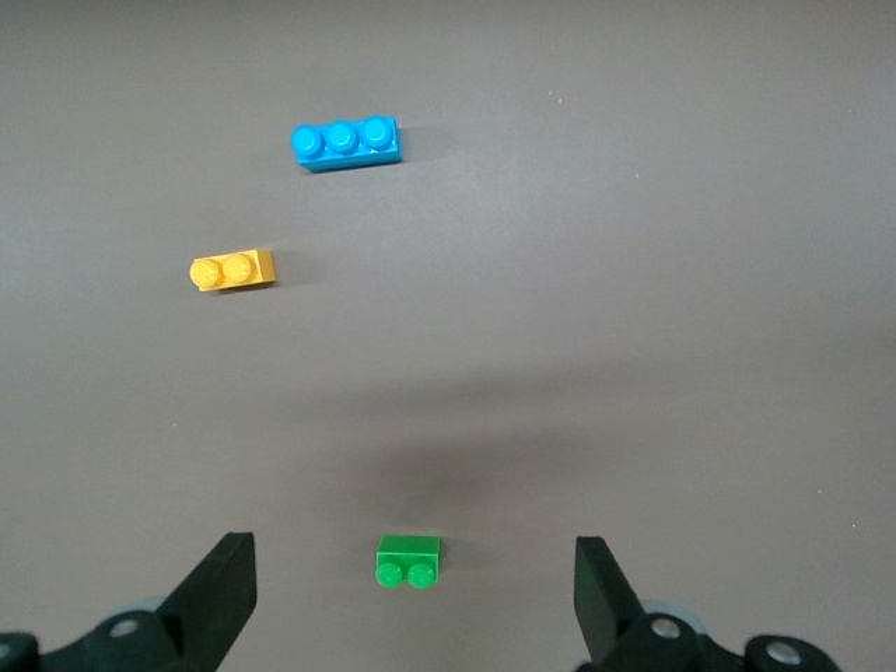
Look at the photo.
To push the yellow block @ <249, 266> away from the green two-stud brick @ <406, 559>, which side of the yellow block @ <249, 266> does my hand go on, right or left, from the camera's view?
right
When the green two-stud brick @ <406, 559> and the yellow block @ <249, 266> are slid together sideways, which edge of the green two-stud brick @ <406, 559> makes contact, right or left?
left
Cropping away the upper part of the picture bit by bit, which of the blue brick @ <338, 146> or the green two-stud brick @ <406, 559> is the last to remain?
the green two-stud brick
